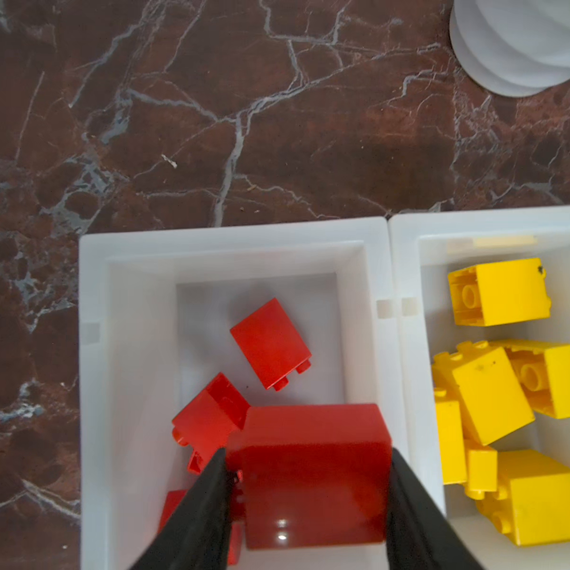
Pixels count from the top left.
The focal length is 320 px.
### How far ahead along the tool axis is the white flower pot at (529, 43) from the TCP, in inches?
Around 5.9 in to go.

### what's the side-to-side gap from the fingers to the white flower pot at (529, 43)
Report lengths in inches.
4.9 in to the right.

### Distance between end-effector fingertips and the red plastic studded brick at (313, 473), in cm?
roughly 1.5 cm

